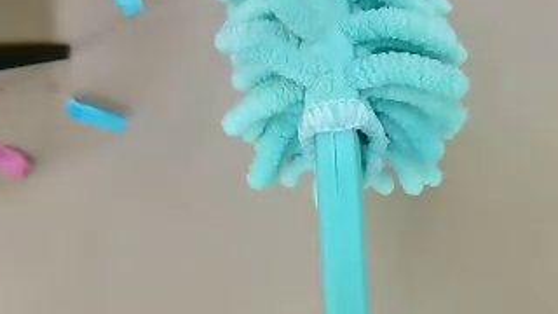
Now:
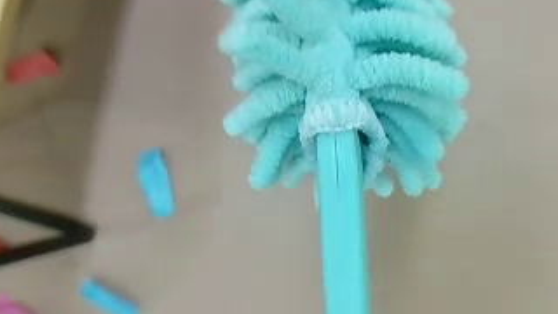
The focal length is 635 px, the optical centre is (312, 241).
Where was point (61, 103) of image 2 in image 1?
out of view
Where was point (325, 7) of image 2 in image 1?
moved
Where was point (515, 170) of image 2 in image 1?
out of view
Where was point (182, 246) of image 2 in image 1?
[159, 40]
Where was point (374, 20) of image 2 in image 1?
moved
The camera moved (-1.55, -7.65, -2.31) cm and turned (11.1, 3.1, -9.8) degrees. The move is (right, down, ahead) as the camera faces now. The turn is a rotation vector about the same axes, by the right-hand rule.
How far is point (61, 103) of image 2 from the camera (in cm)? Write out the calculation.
In image 1: out of view, so can't triangulate
Depth ≈ 44.3 cm
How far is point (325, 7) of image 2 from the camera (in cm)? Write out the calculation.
In image 1: it moved, so can't triangulate
Depth ≈ 12.5 cm
